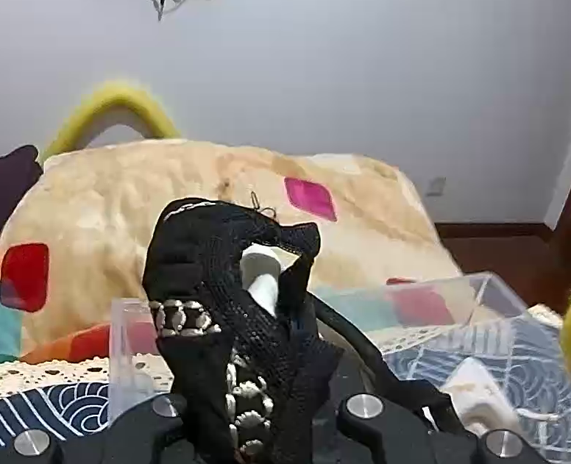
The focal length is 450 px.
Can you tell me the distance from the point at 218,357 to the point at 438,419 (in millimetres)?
84

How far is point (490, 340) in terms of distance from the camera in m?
0.31

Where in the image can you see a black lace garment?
(247, 340)

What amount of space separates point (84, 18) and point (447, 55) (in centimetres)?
130.3

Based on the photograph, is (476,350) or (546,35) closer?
(476,350)

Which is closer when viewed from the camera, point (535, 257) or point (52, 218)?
point (52, 218)

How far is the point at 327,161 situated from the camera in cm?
86.5

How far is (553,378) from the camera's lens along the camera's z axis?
0.24 meters

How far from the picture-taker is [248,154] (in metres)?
0.79

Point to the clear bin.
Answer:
(490,295)

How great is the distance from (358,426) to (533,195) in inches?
95.44

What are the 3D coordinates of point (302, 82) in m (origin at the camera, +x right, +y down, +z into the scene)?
(0.059, -0.507, 1.483)

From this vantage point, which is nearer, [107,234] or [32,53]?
[107,234]

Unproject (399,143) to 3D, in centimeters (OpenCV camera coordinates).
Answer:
(44.9, -34.6, 171.8)

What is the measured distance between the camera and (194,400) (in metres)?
0.09

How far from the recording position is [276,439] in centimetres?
8.1

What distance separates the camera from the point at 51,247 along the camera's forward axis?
527mm

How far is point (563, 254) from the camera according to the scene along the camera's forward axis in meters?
2.09

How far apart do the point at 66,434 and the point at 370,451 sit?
22.7 cm
